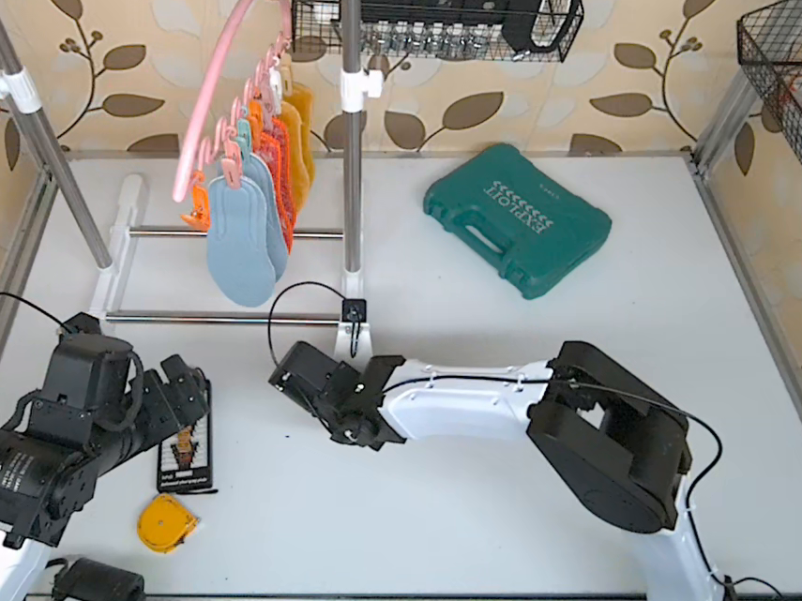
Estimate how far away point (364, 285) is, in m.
1.030
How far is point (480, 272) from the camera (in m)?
1.071
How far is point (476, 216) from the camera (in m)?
1.089
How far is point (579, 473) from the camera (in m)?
0.509
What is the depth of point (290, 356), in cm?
73.4
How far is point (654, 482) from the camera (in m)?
0.508
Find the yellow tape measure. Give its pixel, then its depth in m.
(163, 525), 0.824 m
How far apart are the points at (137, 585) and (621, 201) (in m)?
0.960
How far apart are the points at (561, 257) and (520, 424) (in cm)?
55.0
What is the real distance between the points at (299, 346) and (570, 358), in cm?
30.0
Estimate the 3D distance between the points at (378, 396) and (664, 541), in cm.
26.5
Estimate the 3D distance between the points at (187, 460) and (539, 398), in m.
0.510
